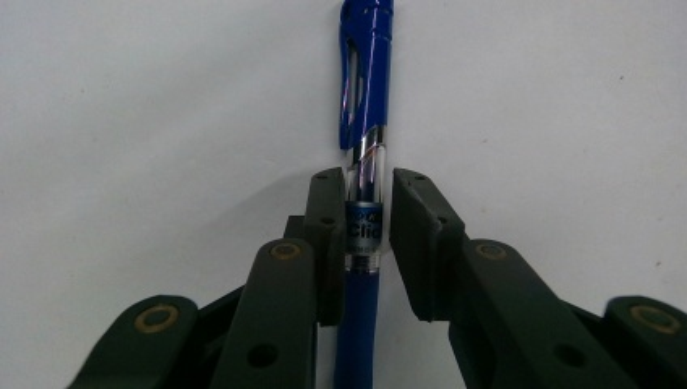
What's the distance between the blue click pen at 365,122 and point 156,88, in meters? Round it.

About 0.07 m

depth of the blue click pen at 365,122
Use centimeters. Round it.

About 10 cm

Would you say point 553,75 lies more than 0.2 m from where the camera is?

No

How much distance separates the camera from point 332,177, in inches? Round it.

About 4 in

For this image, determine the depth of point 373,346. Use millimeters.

About 103 mm

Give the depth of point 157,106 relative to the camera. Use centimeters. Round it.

About 11 cm

